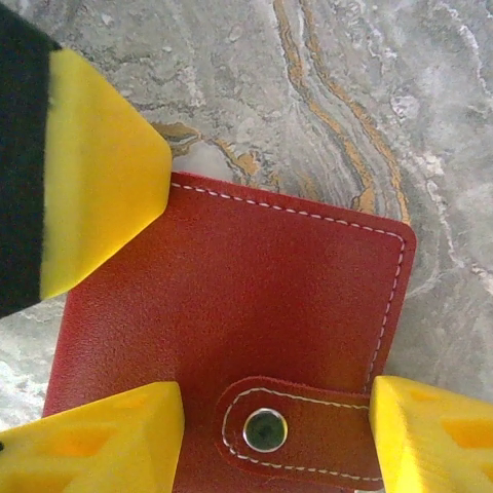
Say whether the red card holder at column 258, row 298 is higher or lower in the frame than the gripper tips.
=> higher
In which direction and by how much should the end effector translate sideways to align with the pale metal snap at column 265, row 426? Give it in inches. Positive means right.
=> -0.1
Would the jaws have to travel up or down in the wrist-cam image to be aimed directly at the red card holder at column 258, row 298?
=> up
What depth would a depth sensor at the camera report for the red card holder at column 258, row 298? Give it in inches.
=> 3.6
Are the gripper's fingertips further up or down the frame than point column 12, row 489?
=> up
